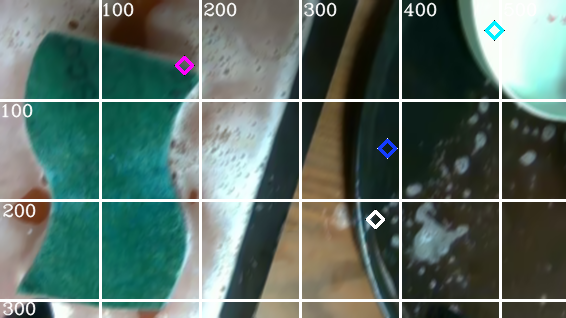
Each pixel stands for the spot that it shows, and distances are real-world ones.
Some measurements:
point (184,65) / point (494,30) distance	0.176 m
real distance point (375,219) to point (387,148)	0.041 m
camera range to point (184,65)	0.209 m
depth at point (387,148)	0.253 m
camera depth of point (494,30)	0.261 m
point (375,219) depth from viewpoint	0.255 m
